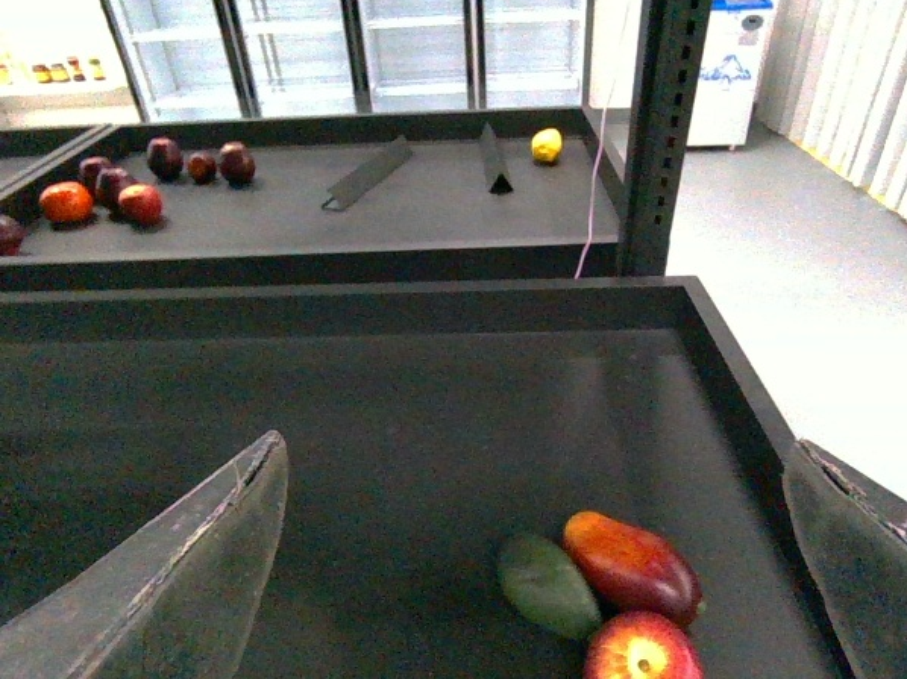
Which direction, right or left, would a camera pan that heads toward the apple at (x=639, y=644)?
Right.

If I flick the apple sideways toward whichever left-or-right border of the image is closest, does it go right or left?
Right.

